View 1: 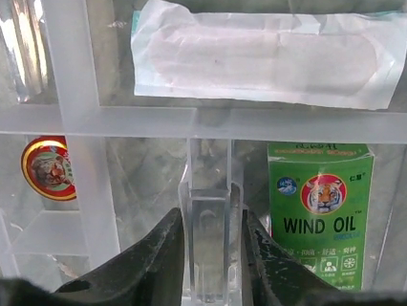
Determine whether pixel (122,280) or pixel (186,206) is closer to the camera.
Pixel (122,280).

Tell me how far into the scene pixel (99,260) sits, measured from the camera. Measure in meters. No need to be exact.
0.16 m.

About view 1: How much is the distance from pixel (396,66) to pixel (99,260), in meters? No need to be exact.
0.14 m.

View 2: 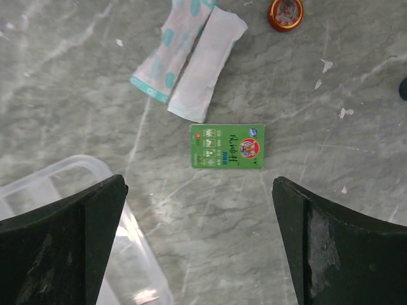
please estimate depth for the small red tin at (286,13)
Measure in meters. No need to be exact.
0.19 m.

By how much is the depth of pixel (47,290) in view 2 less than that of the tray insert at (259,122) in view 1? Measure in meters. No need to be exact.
0.05 m.

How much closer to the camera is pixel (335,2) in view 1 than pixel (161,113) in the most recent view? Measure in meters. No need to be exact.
0.08 m.

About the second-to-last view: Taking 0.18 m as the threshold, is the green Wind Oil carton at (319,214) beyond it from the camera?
No.

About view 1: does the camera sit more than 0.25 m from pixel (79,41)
No.

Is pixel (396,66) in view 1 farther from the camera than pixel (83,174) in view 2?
No.

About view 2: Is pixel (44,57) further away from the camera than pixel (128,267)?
No.

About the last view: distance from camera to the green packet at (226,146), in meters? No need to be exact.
0.20 m.

